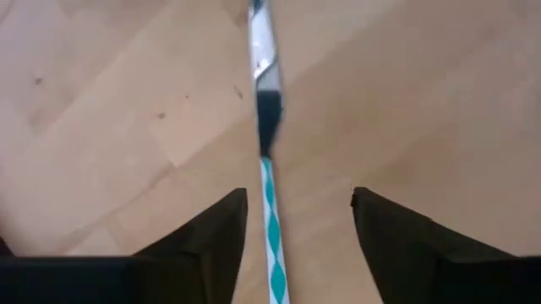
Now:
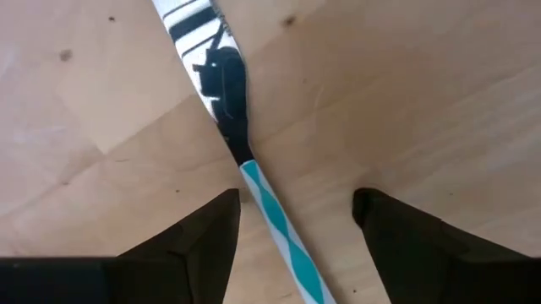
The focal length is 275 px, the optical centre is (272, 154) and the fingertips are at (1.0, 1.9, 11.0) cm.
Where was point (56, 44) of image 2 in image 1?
[157, 107]
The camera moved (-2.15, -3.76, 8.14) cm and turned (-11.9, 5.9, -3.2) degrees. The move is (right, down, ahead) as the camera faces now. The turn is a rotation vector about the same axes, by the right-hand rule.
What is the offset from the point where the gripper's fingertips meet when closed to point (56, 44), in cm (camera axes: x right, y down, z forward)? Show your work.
Same point in image 1: (157, 107)
Lens distortion: small
Corrected for the turn = (157, 107) rotated by (11.9, -5.9, 3.2) degrees = (118, 33)
Shift in x = 118 - 56 = 62 px
Pixels from centre = 118 - 272 = -154 px
Depth = (focal length * move right - pixels from centre * move ahead) / shift = (275 * (-2.15) - (-154) * 8.14) / 62 = (-591.25 - (-1253.56)) / 62 = 662.31 / 62 = 10.7 cm
Right of the camera ≈ -8.6 cm
Down from the camera ≈ -4.3 cm
Offset = (right, down, depth) - fingertips = (-8.6, -4.3, 10.7) - (1.0, 1.9, 11.0) = (-9.6, -6.2, -0.3) cm
Between the fingers? no
